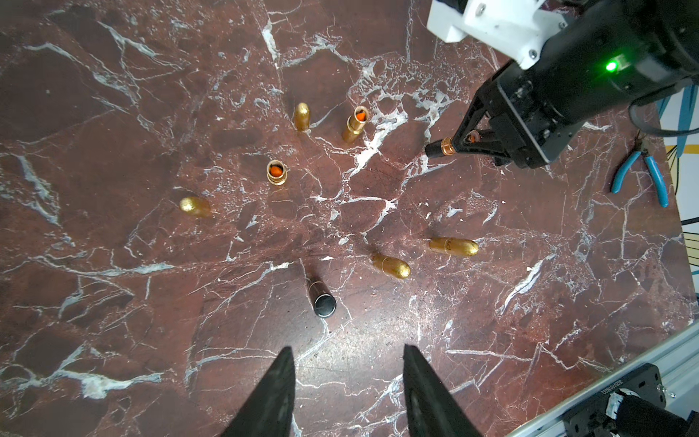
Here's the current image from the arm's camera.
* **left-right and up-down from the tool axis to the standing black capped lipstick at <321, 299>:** 0.023 metres to the left, then 0.064 metres down
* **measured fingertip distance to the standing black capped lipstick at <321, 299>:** 0.116 metres
